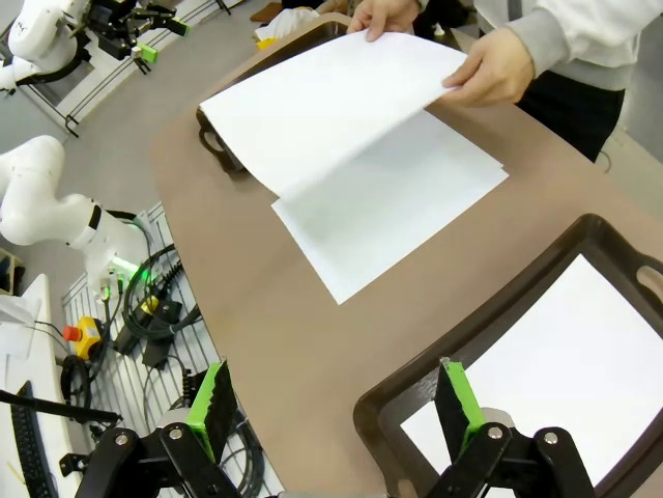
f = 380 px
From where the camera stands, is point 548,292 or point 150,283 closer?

Between point 150,283 and point 548,292, the nearer to the camera turns out to be point 548,292.

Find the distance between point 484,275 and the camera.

The estimated depth of point 484,275 from the camera is 17.0 inches.

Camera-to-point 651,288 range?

From where the picture was taken, point 651,288 is about 13.3 inches away.

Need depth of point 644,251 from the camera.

The camera depth at point 644,251 is 14.3 inches.

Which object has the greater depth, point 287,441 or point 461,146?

Checking point 287,441 against point 461,146, the farther from the camera turns out to be point 461,146.

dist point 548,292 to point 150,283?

The Euclidean distance from point 548,292 to point 150,283 measures 30.9 inches.

